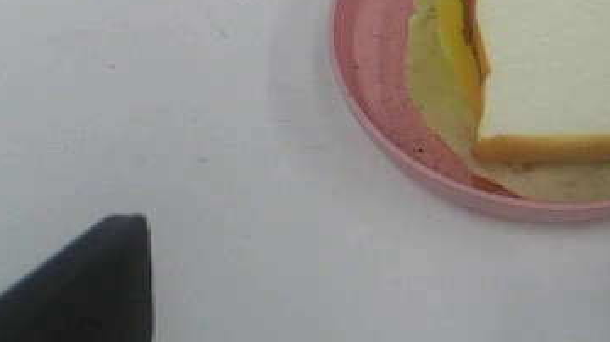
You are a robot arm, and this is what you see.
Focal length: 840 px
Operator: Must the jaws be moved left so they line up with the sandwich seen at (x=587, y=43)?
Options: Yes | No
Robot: No
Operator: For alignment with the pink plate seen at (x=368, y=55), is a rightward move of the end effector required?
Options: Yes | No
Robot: No
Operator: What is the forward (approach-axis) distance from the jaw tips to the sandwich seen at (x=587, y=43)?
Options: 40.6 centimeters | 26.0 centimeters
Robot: 26.0 centimeters
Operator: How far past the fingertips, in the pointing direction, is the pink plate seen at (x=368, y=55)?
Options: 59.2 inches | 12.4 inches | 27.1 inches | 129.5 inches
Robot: 12.4 inches
